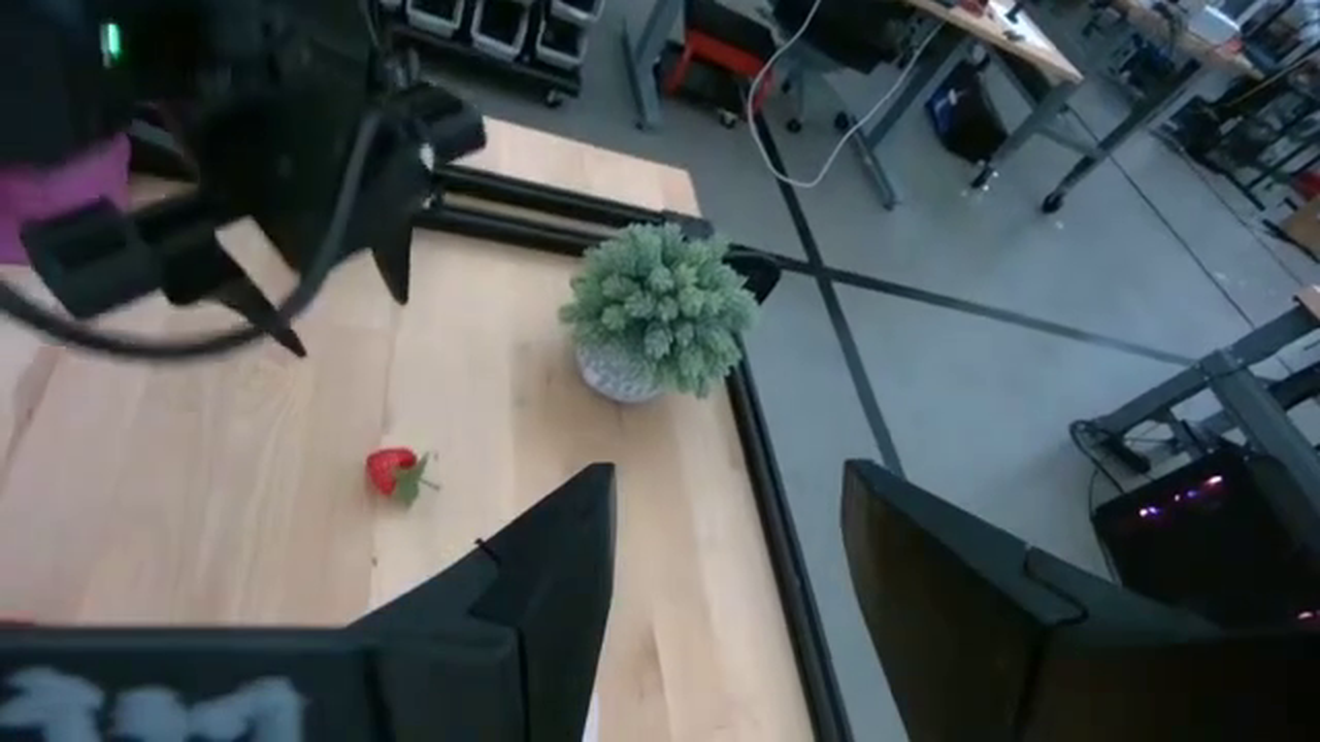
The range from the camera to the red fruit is 43 cm.
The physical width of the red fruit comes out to 4 cm.
